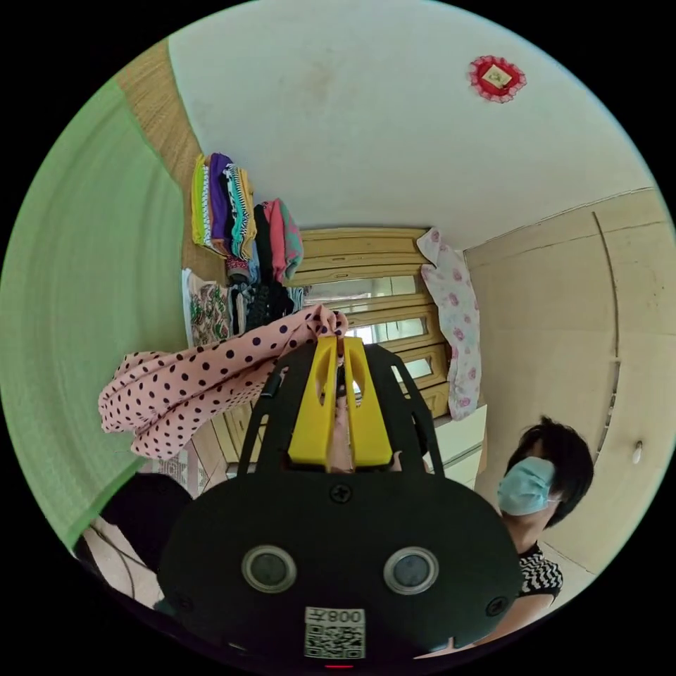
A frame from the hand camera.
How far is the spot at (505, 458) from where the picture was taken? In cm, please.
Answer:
215.9 centimetres
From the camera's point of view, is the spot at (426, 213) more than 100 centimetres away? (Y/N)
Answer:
Y
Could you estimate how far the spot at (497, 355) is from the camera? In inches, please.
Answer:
91.6 inches
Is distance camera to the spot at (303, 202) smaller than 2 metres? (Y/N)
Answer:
Y
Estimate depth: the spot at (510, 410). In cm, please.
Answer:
213.9 centimetres
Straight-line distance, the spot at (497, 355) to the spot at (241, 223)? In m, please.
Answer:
3.189 metres
